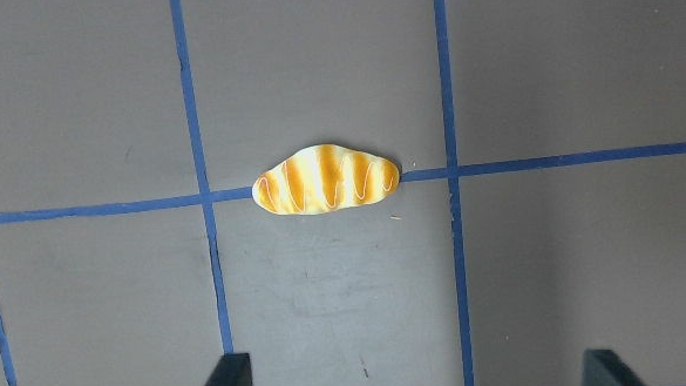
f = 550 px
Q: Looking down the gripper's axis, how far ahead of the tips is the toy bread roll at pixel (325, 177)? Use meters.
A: 0.341 meters
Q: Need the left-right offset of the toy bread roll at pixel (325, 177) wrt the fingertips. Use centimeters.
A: left by 6.6 centimeters
